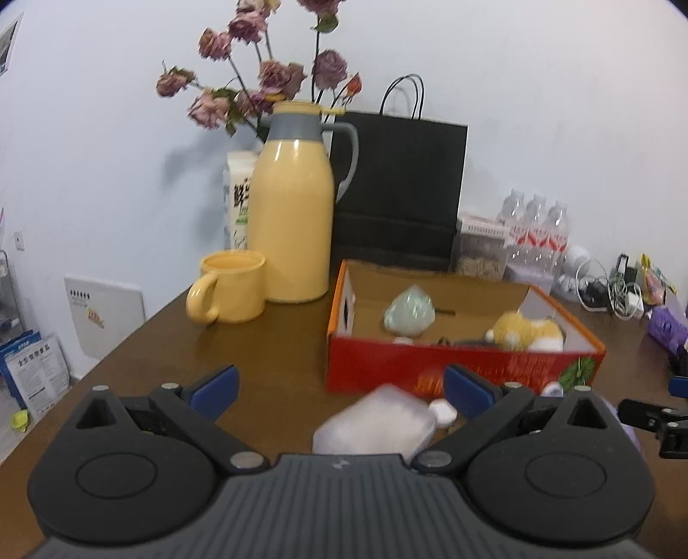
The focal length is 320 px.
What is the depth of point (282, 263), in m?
0.482
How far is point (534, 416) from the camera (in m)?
0.079
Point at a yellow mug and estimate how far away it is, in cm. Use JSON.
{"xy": [232, 285], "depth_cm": 41.3}
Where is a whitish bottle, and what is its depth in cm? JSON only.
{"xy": [379, 426], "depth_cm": 22.5}
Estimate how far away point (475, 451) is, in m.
0.062
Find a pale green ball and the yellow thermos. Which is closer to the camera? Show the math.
Pale green ball: at (408, 309), depth ~ 40.9 cm
Yellow thermos: at (292, 223), depth ~ 46.6 cm
Compare the depths: 40.9 < 46.6
Closer to the camera: pale green ball
